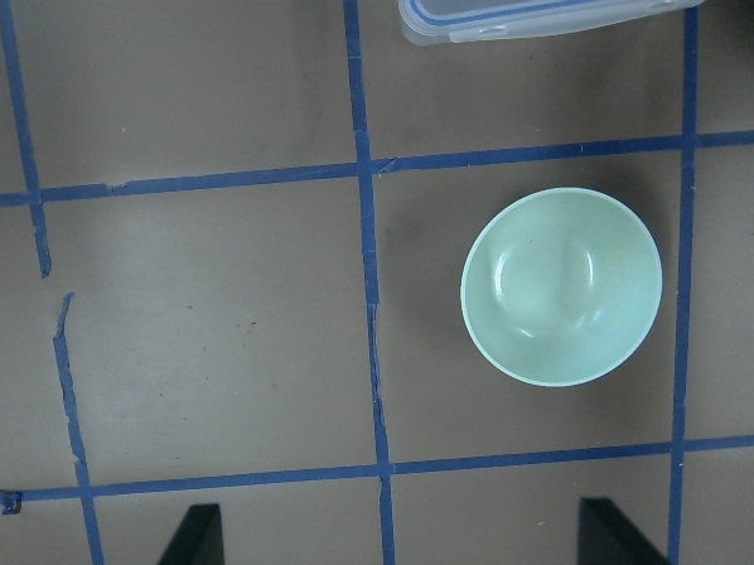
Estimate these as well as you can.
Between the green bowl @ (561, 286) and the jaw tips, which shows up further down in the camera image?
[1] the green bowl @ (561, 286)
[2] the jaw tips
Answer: [2] the jaw tips
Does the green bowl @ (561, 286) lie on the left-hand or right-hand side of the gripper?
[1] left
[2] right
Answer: [2] right
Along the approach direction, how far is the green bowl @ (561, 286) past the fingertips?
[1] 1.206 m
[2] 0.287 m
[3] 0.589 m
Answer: [2] 0.287 m
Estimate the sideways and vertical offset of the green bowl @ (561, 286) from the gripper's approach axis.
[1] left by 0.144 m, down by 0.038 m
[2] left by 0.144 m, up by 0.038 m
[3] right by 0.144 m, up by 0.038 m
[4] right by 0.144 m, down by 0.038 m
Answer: [3] right by 0.144 m, up by 0.038 m
